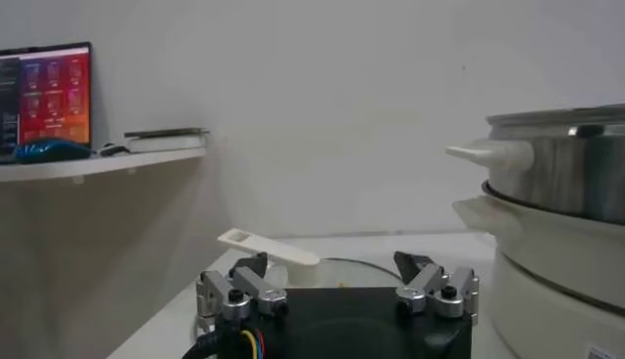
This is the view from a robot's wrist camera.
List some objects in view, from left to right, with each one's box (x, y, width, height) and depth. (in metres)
laptop: [0, 42, 92, 119]; 0.716 m
blue computer mouse: [14, 138, 78, 26]; 0.457 m
white book: [128, 135, 77, 18]; 0.640 m
white electric steamer pot: [446, 105, 179, 254]; 0.227 m

